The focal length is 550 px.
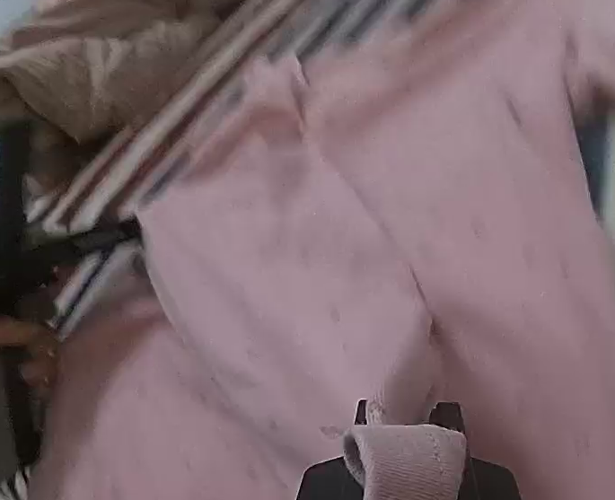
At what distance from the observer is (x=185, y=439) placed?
23.9 cm

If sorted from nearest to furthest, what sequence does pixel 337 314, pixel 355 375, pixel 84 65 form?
pixel 355 375 < pixel 337 314 < pixel 84 65

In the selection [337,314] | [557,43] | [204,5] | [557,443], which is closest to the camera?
[557,443]

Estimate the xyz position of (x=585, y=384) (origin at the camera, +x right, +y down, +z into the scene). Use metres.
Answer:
(0.080, 0.039, 0.141)

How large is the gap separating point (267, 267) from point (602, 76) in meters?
0.184

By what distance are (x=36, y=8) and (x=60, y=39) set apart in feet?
1.925

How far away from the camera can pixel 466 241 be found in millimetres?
208

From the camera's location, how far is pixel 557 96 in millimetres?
227

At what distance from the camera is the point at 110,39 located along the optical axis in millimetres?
878

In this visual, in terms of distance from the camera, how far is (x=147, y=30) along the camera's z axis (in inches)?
36.01

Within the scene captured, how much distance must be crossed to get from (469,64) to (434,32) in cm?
8.3

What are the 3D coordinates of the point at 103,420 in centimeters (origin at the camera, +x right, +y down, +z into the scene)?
(-11.9, 9.4, 28.9)

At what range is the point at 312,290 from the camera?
236 mm

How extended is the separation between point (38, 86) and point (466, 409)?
0.812m

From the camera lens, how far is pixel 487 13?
0.383 meters

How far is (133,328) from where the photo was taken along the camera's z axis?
33.0cm

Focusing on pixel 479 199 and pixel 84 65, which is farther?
pixel 84 65

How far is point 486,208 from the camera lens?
0.703 ft

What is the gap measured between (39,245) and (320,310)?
0.189 meters

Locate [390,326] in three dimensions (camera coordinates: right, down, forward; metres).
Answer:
(0.029, 0.027, 0.195)

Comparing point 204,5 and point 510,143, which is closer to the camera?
point 510,143

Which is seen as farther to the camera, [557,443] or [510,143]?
[510,143]

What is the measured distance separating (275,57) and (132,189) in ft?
0.762
